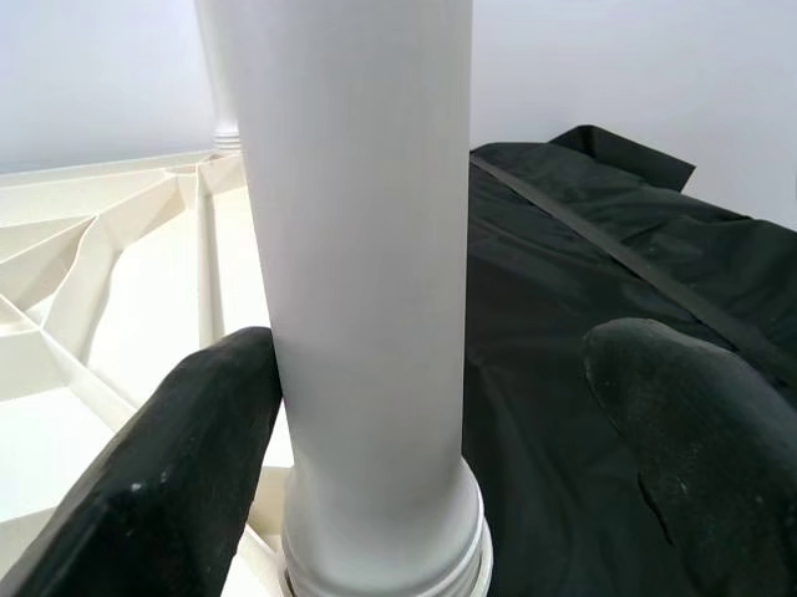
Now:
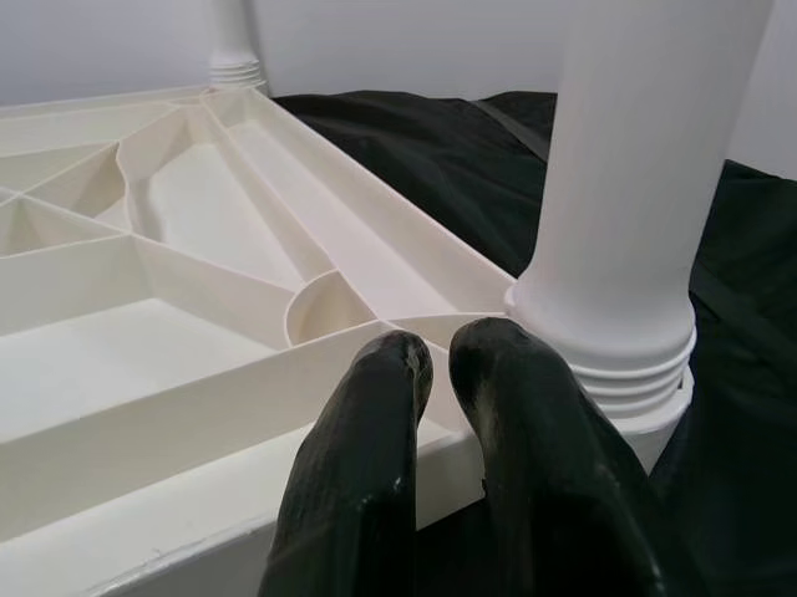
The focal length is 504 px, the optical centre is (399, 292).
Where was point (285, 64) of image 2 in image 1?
hidden
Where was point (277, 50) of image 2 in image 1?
hidden
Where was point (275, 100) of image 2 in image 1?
hidden
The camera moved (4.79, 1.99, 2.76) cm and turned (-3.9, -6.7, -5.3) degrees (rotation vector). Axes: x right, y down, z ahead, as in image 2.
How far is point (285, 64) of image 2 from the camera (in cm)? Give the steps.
In image 1: hidden, so can't triangulate
Depth by eye ≈ 49.7 cm
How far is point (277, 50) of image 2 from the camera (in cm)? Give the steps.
In image 1: hidden, so can't triangulate
Depth by eye ≈ 49.0 cm
